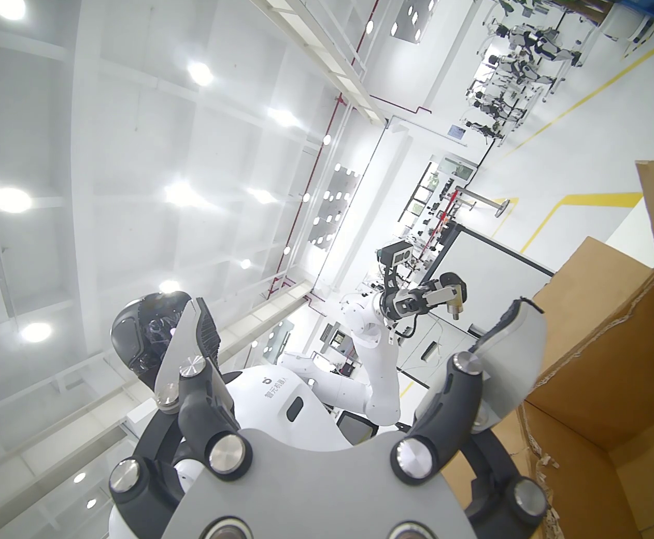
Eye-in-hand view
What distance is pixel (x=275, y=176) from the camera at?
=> Approximately 426.7 centimetres.
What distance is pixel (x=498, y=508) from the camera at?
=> Approximately 6.3 centimetres.
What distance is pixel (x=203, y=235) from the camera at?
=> Approximately 368.6 centimetres.
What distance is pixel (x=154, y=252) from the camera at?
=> Approximately 322.3 centimetres.
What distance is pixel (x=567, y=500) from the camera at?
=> Approximately 22.0 centimetres.
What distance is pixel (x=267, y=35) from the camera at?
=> Approximately 295.3 centimetres.
